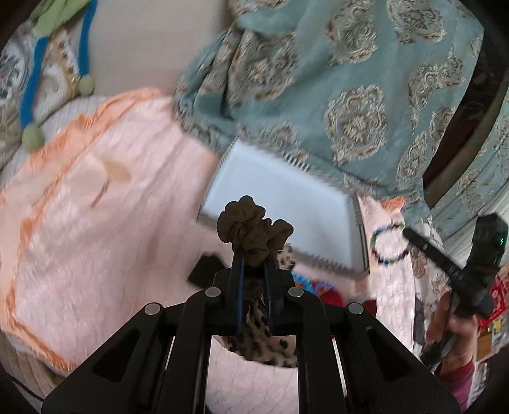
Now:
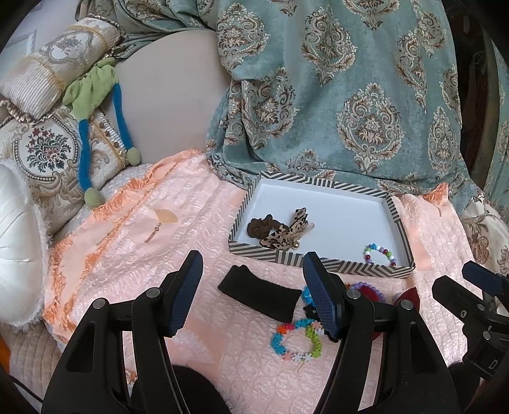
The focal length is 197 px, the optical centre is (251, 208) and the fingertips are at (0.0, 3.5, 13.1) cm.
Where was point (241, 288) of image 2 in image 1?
[212, 280]
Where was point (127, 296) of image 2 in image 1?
[75, 288]
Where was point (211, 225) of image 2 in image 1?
[172, 190]
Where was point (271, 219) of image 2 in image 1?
[251, 202]
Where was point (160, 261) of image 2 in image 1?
[113, 239]
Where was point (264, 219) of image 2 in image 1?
[241, 200]
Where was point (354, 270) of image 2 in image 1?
[318, 265]
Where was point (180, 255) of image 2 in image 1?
[136, 229]
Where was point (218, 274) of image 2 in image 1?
[185, 261]
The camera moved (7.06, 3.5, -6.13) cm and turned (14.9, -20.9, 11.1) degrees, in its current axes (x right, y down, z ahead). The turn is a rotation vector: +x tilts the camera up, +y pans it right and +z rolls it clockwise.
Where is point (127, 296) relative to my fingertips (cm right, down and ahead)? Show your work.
Same point in image 1: (75, 288)
Lens distortion: too large to triangulate
Depth by eye ≈ 23.5 cm
Right of the camera ≈ -19.2 cm
Down from the camera ≈ 13.4 cm
Offset = (right, down, depth) - fingertips = (-19.2, 13.4, 23.5) - (0.0, 3.5, 13.1) = (-19.2, 9.9, 10.4) cm
Between the fingers? no
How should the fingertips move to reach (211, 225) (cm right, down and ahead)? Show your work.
Same point in image 1: (172, 190)
Lens distortion: small
Without the rotation = (172, 190) rotated by (-14.9, 20.9, -11.1) degrees = (250, 249)
Parallax in x = 250 - 211 = 39 px
Pixels from centre = 250 - 251 = -1 px
Depth = (focal length · move right - pixels from centre · move ahead) / parallax = (197 · 7.06 - (-1) · (-6.13)) / 39 = (1390.82 - 6.13) / 39 = 1384.69 / 39 = 35.5 cm
Right of the camera ≈ -7.5 cm
Down from the camera ≈ 3.0 cm
Offset = (right, down, depth) - fingertips = (-7.5, 3.0, 35.5) - (0.0, 3.5, 13.1) = (-7.5, -0.5, 22.4) cm
Between the fingers? no
